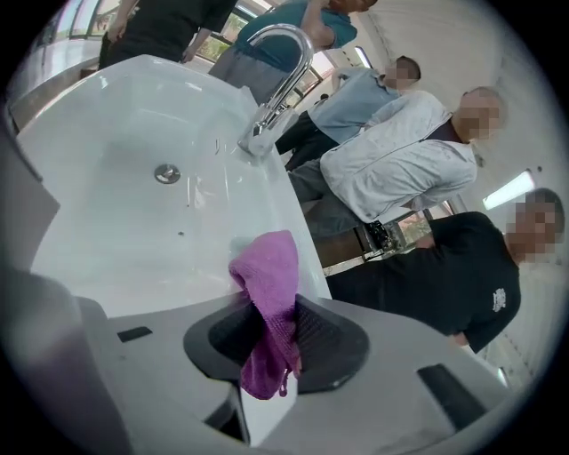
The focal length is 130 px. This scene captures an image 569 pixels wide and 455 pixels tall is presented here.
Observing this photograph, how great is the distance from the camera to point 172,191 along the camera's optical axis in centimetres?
25.8

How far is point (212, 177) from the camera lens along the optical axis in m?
0.251

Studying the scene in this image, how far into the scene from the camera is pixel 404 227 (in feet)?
8.538

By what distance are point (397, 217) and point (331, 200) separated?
3055 millimetres

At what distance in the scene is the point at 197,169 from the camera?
0.986 feet

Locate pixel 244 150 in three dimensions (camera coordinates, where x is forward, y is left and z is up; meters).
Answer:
(0.273, 0.082, 0.172)

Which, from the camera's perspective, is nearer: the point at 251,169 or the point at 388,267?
the point at 251,169

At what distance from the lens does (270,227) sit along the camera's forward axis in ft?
0.754

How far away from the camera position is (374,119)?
47.7 centimetres

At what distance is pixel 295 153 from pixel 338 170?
2.360 ft

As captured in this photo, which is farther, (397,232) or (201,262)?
(397,232)

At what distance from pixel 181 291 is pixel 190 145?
16.07 inches

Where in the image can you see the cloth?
[266,292]

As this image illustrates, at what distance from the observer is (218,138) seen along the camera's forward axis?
0.870ft

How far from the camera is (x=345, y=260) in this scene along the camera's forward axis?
41.97 inches

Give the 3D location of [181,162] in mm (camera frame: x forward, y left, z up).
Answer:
(298, 274, 178)

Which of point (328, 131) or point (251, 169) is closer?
point (251, 169)

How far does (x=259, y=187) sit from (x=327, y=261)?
3.627ft
